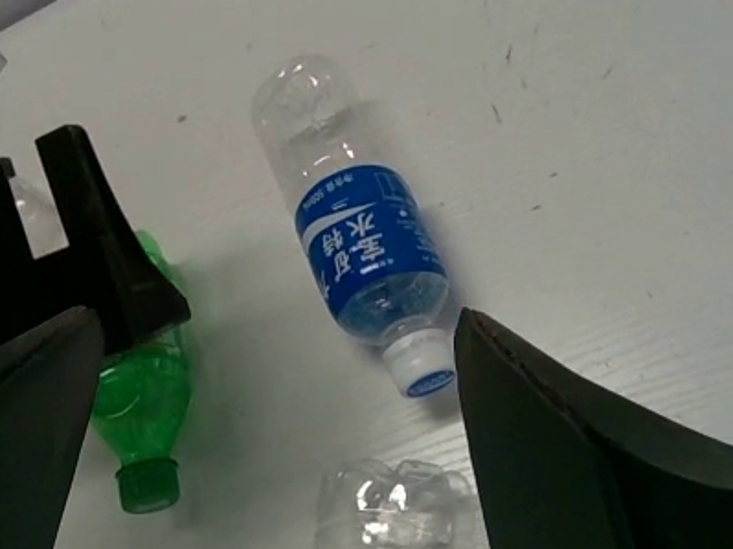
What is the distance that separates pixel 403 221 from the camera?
35.4 centimetres

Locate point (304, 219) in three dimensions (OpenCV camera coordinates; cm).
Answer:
(-3.3, -2.9, 37.2)

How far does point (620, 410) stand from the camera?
0.097m

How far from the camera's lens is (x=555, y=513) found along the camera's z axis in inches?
3.76

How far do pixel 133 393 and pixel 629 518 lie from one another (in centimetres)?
33.2

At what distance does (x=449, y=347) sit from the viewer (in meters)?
0.339

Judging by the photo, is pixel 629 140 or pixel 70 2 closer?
pixel 629 140

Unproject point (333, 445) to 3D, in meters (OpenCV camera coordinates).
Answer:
(-0.018, 0.088, 0.374)

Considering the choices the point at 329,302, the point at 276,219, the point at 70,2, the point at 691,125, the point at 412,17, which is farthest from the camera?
the point at 70,2

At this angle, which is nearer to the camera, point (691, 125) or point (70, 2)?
point (691, 125)

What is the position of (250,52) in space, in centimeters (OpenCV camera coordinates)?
(-8.6, -16.4, 52.0)

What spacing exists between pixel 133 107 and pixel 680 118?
37.9 cm

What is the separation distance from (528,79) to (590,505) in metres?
0.381

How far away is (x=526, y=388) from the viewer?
0.107 metres

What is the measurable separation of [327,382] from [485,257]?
108mm

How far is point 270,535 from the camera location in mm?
366

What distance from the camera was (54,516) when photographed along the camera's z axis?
4.72 inches

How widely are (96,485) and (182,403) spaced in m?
0.082

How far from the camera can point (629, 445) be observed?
0.084m

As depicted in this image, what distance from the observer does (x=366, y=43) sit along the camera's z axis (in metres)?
0.486

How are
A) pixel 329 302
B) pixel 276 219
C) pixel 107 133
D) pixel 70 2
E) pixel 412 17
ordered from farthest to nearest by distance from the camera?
pixel 70 2 → pixel 107 133 → pixel 412 17 → pixel 276 219 → pixel 329 302

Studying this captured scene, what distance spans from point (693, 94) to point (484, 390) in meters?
0.324
